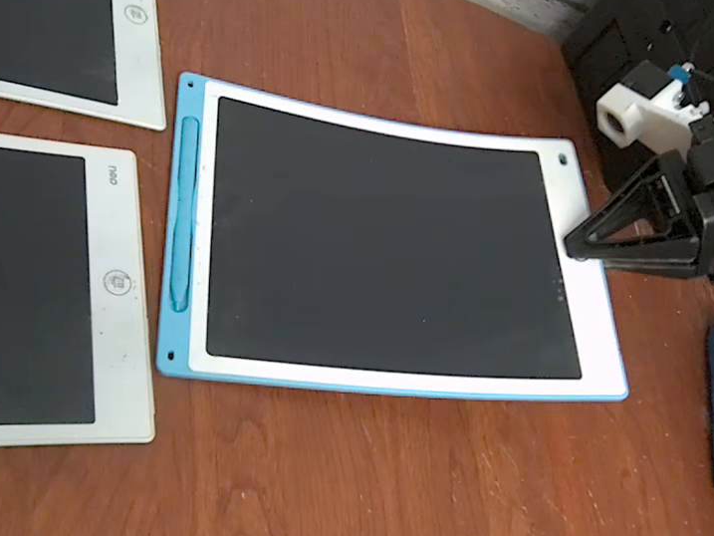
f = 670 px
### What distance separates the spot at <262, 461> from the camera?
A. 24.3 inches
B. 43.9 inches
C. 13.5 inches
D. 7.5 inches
C

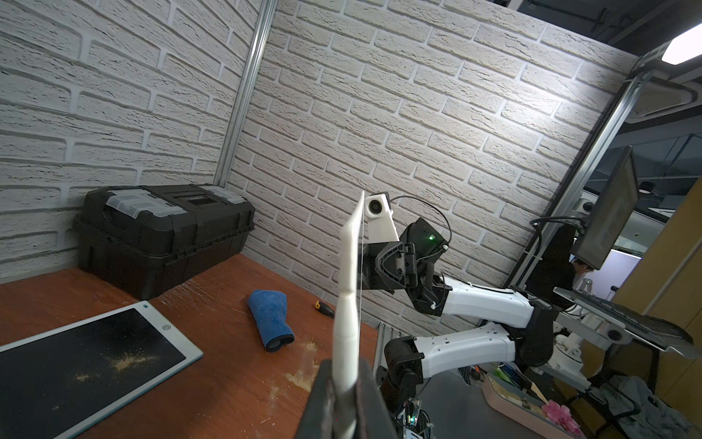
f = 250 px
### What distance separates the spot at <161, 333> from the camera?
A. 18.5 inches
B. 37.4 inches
A

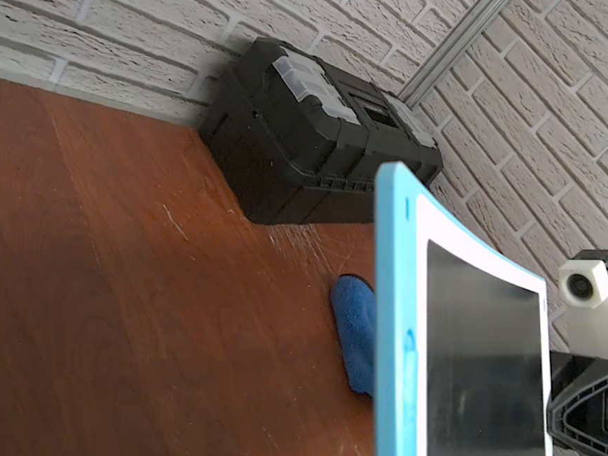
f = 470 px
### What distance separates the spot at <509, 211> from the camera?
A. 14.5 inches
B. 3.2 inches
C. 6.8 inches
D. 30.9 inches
D

